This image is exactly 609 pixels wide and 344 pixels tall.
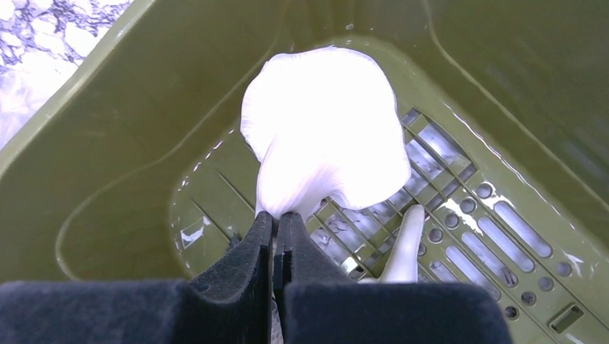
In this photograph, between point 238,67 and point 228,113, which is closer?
point 238,67

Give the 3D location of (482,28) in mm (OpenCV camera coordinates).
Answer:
(91, -74, 182)

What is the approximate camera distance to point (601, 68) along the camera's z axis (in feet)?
0.480

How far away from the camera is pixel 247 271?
0.083m

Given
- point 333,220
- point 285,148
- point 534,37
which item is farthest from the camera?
point 333,220

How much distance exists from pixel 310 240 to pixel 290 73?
70 millimetres

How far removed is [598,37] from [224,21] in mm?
156

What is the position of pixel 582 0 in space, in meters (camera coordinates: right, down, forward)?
(0.102, -0.063, 0.130)

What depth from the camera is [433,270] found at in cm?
26.2

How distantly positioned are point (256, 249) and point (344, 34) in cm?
21.2

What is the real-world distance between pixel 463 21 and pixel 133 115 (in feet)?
0.583

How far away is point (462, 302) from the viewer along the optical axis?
33 mm

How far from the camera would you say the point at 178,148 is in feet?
0.766

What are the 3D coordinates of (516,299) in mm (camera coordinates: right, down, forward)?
(153, 93, 254)

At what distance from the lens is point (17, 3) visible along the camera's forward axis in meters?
0.330

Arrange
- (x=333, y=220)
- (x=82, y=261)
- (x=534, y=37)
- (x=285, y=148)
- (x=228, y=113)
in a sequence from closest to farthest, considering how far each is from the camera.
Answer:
(x=285, y=148) < (x=534, y=37) < (x=82, y=261) < (x=228, y=113) < (x=333, y=220)

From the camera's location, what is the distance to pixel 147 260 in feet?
0.835

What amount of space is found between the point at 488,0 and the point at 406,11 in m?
0.058

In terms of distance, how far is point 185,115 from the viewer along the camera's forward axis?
0.684ft

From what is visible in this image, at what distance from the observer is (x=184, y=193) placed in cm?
28.1

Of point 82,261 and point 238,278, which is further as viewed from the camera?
point 82,261

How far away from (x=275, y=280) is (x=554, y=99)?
17.5 cm

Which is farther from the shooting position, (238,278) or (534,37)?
(534,37)
